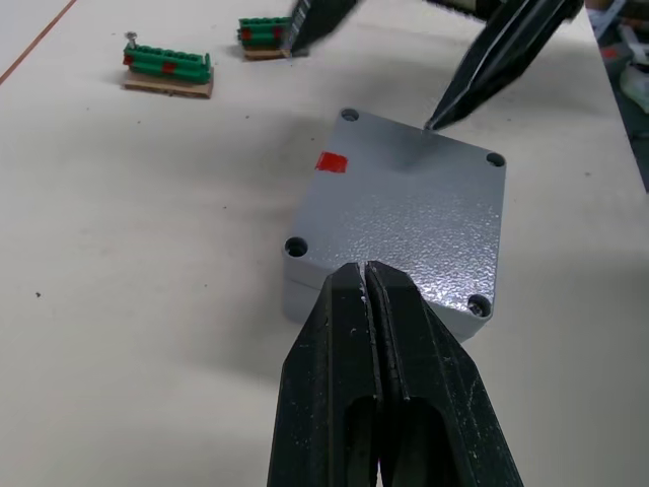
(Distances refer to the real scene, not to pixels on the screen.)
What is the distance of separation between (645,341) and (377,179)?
15.6 centimetres

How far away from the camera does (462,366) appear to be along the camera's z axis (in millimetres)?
65

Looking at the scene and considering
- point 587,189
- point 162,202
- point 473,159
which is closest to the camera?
point 473,159

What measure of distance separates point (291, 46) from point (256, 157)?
6.7 cm

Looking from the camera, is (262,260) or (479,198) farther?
(262,260)

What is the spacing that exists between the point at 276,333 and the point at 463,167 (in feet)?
0.339

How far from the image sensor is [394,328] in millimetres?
68

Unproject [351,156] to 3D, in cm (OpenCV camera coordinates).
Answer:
(1.0, -3.4, 15.5)

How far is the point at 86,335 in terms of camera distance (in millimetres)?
160

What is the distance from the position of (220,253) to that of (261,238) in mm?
20

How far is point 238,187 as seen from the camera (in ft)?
0.681

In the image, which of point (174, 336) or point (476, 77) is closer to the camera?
point (476, 77)

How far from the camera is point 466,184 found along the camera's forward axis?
0.156 metres

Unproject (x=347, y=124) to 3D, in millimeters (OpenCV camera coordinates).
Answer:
(9, -49, 162)

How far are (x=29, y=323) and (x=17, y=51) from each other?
193 mm

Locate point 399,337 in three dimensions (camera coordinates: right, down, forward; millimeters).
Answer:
(12, 15, 66)

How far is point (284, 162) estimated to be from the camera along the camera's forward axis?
0.721 ft

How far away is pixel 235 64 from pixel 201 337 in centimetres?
18.6

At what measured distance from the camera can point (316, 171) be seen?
150 millimetres

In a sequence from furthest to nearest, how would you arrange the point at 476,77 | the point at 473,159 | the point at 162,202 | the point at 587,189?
the point at 587,189
the point at 162,202
the point at 473,159
the point at 476,77

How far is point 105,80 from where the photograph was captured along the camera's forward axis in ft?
0.795

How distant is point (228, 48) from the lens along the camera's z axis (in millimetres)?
269

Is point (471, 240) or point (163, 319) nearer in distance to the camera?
point (471, 240)
